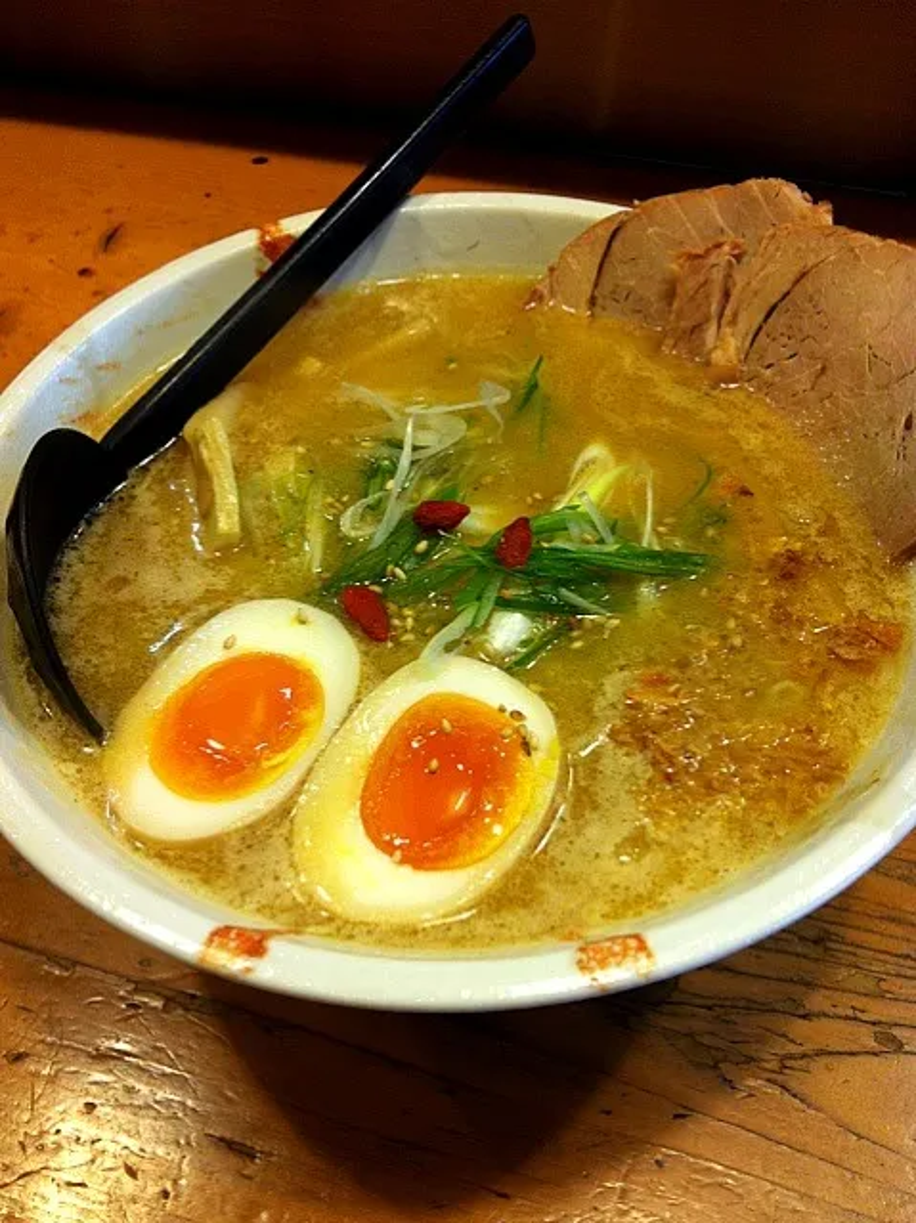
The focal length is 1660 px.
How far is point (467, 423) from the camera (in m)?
0.374
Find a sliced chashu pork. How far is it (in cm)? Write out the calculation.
Position in the image: (660, 239)
Endpoints: (542, 297), (798, 190)
Apparent size = sqrt((798 - 542)^2 + (297 - 190)^2) = 277 px
True size: about 6.4 cm
Depth = focal length * true size / apparent size = 1660 * 6.4 / 277 = 38.4 cm
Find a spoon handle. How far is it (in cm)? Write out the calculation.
Position in the image: (316, 253)
Endpoints: (117, 459), (530, 27)
Apparent size = sqrt((530 - 117)^2 + (459 - 27)^2) = 598 px
True size: about 13.6 cm
Depth = focal length * true size / apparent size = 1660 * 13.6 / 598 = 37.8 cm
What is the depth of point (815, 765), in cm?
30.4
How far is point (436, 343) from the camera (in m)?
0.396
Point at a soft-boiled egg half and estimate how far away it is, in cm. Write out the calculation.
Position in the image: (427, 793)
Endpoints: (320, 902), (528, 688)
Apparent size = sqrt((528 - 320)^2 + (902 - 688)^2) = 298 px
True size: about 5.3 cm
Depth = focal length * true size / apparent size = 1660 * 5.3 / 298 = 29.5 cm
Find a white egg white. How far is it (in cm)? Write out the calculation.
Position in the image: (341, 788)
Endpoints: (324, 904), (513, 679)
Apparent size = sqrt((513 - 324)^2 + (904 - 679)^2) = 294 px
True size: about 5.2 cm
Depth = focal length * true size / apparent size = 1660 * 5.2 / 294 = 29.4 cm
